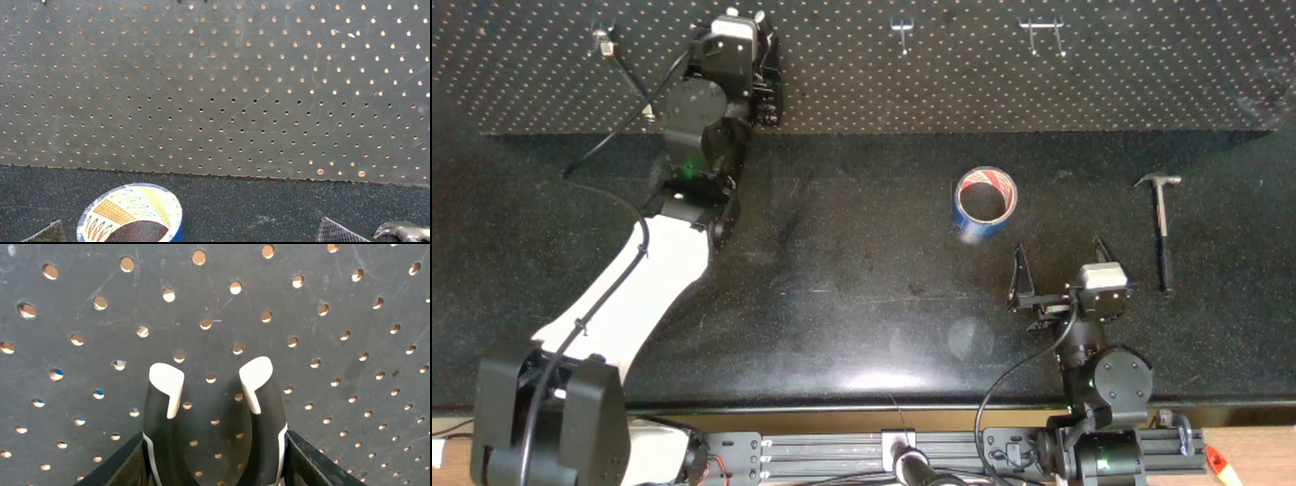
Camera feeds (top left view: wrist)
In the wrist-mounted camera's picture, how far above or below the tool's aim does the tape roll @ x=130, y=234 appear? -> 5.7 in down
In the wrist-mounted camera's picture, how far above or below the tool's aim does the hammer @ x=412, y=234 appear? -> 5.0 in down
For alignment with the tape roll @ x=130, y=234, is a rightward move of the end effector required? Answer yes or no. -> no
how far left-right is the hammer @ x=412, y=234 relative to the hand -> 8.2 in to the right
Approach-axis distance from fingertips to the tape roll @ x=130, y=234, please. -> about 4.9 in
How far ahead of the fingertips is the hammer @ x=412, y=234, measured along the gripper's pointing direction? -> about 4.4 in
